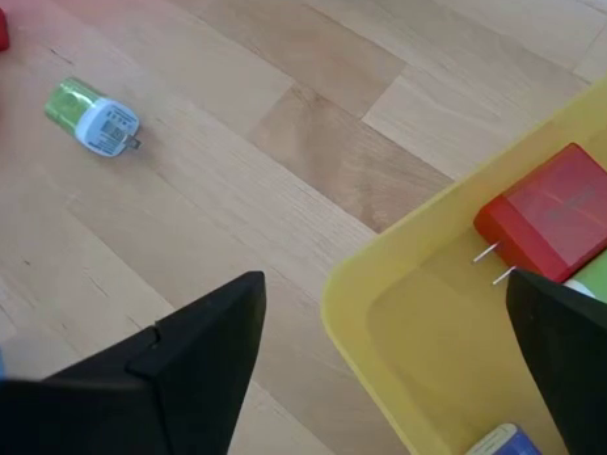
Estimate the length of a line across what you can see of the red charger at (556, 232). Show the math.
True span ≈ 4.3 cm
Edges: (517, 184), (582, 264)
Apparent span = √((582 - 517)² + (264 - 184)²) = 103 px
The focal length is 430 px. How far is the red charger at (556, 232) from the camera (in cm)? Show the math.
Distance from the camera = focal length · true span / apparent span = 430 · 4.3 / 103 = 18.0 cm
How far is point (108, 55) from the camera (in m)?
0.27
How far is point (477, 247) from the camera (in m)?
0.21
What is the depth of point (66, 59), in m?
0.27
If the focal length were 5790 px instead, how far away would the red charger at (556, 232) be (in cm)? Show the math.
Distance from the camera = focal length · true span / apparent span = 5790 · 4.3 / 103 = 241.7 cm
